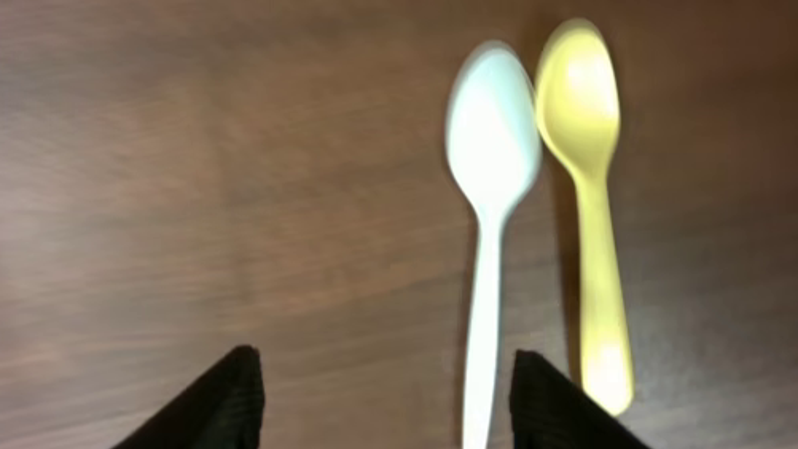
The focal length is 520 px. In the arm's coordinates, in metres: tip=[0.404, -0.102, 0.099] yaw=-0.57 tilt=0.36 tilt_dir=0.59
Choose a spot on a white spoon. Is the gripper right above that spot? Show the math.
White spoon: at (494, 150)
Going straight down, the gripper lands at: (345, 244)
Gap right in the picture: about 0.057 m
Gap up in the picture: about 0.037 m
Picture right, in the arm's axes = (cos(yaw), sin(yaw)) = (cos(-0.57), sin(-0.57)) = (0.842, -0.540)
Picture up, in the arm's axes = (-sin(yaw), cos(yaw)) = (0.540, 0.842)
Move = gap right * picture right + gap up * picture up = 0.057 * (0.842, -0.540) + 0.037 * (0.540, 0.842) = (0.068, 0.000) m
Goal = tip + move = (0.404, -0.102) + (0.068, 0.000) = (0.472, -0.102) m
Length of the move = sqrt(0.068^2 + 0.000^2) = 0.068 m
Lined up (within 0.02 m)? 0.068 >= 0.02, so no
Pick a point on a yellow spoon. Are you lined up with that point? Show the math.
Yellow spoon: at (575, 83)
Going straight down, the gripper lands at: (345, 244)
Gap right in the picture: about 0.086 m
Gap up in the picture: about 0.062 m
Picture right, in the arm's axes = (cos(yaw), sin(yaw)) = (cos(-0.57), sin(-0.57)) = (0.842, -0.540)
Picture up, in the arm's axes = (-sin(yaw), cos(yaw)) = (0.540, 0.842)
Move = gap right * picture right + gap up * picture up = 0.086 * (0.842, -0.540) + 0.062 * (0.540, 0.842) = (0.106, 0.006) m
Goal = tip + move = (0.404, -0.102) + (0.106, 0.006) = (0.510, -0.096) m
Length of the move = sqrt(0.106^2 + 0.006^2) = 0.106 m
Lined up (within 0.02 m)? 0.106 >= 0.02, so no
